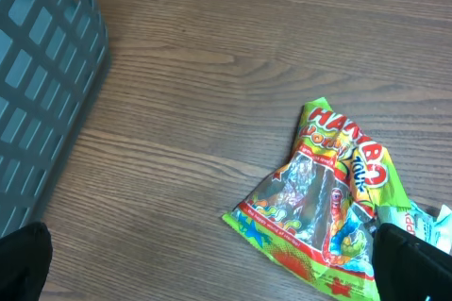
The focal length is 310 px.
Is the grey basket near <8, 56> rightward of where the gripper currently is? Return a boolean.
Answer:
False
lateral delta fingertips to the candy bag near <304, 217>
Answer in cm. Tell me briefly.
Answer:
Best guess: 8.4 cm to the right.
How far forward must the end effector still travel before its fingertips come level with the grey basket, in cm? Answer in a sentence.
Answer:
The grey basket is 13.4 cm ahead.
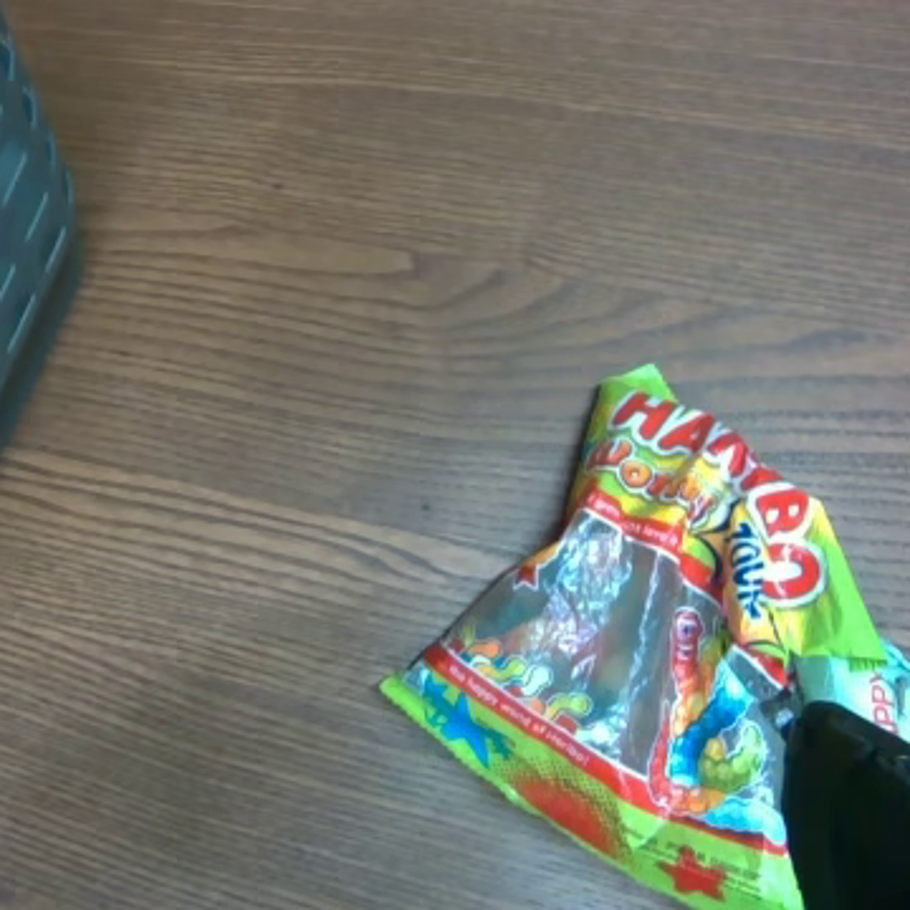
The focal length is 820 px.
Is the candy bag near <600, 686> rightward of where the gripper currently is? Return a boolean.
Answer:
True
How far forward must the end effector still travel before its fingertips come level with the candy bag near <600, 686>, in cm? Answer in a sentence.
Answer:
The candy bag near <600, 686> is 13.6 cm ahead.
